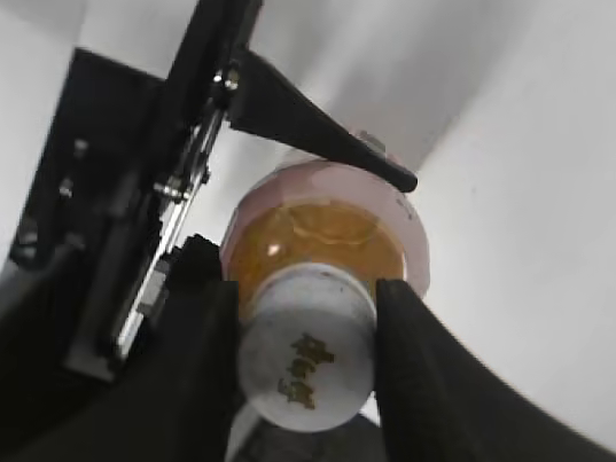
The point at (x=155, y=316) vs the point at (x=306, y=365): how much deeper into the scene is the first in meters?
0.086
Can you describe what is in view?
Black gripper parts are around a rounded white item with a dark gold marking and an amber, pink-rimmed item, all over a pale surface.
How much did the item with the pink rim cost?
I can't tell its price.
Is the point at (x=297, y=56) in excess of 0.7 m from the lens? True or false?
False.
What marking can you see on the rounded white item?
It has an irregular dark gold or brown marking on it.
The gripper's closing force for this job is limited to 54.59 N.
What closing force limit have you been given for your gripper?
My gripper's closing force is limited to 54.59 N.
